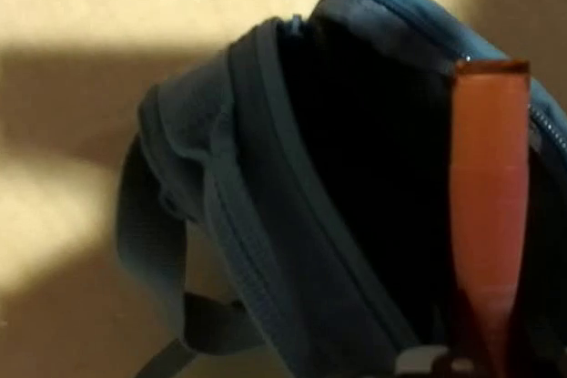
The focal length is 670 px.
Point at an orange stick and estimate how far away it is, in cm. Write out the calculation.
Position in the image: (491, 82)
Endpoints: (487, 354), (490, 60)
Apparent size = sqrt((490 - 487)^2 + (354 - 60)^2) = 294 px
Physical size: about 6.4 cm
Distance from the camera = focal length * physical size / apparent size = 670 * 6.4 / 294 = 14.6 cm
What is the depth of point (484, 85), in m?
0.143
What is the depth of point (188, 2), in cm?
30.6
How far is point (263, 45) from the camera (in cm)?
18.6
